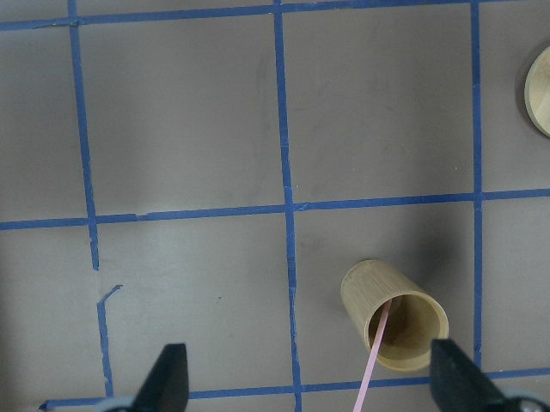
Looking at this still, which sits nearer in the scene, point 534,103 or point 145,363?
point 534,103

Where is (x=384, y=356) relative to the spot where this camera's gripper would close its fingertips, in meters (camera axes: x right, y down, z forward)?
(0.096, 0.093, 0.240)

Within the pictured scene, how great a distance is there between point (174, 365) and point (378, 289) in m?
0.310

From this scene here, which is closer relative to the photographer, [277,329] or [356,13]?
[356,13]

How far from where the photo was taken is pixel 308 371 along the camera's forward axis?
20.47 inches

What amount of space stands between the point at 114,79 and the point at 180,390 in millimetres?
434

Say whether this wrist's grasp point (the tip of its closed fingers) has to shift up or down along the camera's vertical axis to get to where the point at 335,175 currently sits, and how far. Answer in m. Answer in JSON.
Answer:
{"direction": "up", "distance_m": 0.095}

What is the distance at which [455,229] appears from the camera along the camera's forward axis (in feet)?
1.648

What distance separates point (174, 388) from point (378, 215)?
406mm

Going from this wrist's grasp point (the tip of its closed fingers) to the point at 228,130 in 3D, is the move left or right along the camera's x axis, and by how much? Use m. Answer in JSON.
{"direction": "left", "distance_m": 0.071}

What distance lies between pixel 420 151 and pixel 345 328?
0.242 meters

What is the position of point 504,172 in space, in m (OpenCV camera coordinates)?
(0.282, -0.042, 0.495)

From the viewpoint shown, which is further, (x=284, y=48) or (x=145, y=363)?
(x=145, y=363)

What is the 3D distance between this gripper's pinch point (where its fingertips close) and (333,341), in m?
0.380

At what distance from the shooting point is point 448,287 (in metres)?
0.510

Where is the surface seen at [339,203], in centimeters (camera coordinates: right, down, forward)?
(7.8, -0.3, 49.7)

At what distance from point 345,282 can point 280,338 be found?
0.111 m

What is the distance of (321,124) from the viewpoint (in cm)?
48.6

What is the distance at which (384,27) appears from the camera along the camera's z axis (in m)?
0.474

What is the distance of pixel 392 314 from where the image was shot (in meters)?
0.493

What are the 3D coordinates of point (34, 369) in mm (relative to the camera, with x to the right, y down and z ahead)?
(-314, 212, 515)

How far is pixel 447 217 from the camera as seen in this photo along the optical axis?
1.642ft

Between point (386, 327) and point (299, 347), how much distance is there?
115 millimetres

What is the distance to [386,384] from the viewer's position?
523mm

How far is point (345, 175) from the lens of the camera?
0.493 metres
